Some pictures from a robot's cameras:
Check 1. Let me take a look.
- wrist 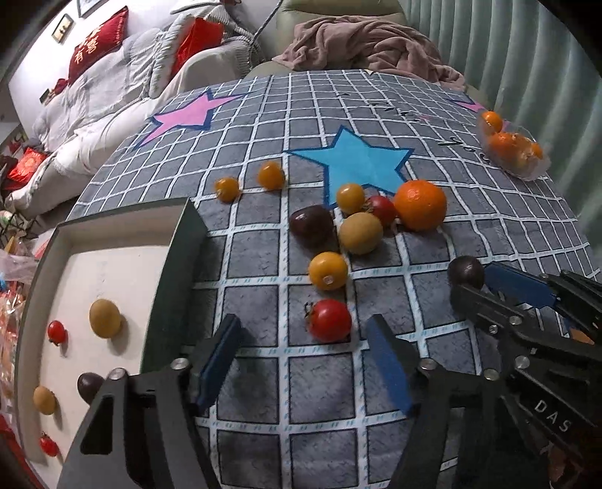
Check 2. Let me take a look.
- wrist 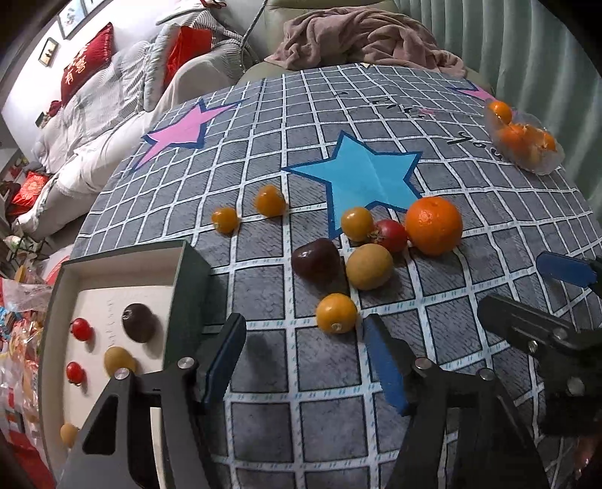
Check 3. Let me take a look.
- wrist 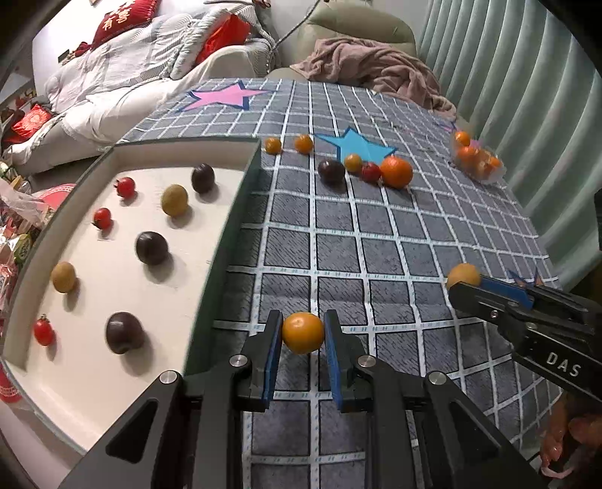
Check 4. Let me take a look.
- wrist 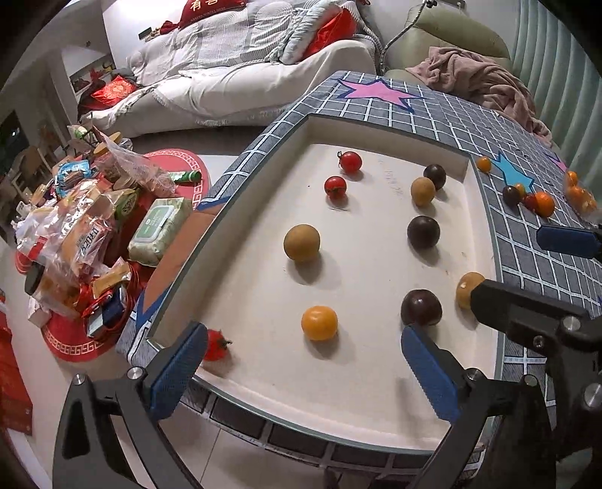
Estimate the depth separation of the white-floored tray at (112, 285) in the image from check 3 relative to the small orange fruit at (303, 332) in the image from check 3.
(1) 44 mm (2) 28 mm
(2) 28 mm
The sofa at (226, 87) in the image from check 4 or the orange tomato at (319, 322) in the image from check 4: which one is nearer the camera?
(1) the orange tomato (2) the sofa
(1) the orange tomato
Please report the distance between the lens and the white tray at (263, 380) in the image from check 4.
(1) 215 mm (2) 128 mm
(2) 128 mm
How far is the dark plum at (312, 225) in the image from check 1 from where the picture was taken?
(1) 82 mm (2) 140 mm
(2) 140 mm
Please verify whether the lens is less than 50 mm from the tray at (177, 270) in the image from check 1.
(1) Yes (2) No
(2) No
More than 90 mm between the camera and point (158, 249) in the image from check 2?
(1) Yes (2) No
(1) Yes
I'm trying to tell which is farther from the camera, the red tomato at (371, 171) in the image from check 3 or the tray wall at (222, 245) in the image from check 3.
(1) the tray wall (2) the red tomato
(2) the red tomato
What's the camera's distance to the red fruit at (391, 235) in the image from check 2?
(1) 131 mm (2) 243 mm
(1) 131 mm
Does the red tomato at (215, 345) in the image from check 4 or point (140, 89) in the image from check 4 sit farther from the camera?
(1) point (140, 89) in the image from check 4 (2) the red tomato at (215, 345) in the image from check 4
(1) point (140, 89) in the image from check 4
